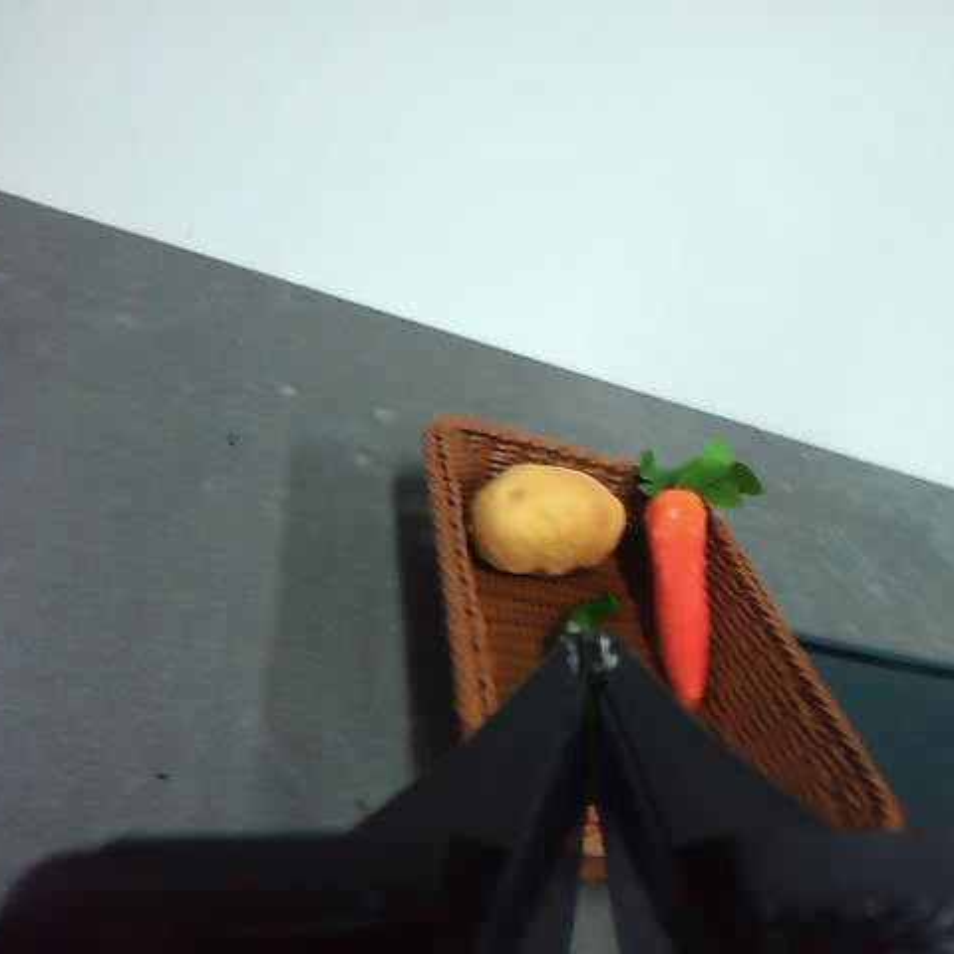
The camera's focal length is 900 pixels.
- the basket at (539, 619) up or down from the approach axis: down
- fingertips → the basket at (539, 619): 357 mm
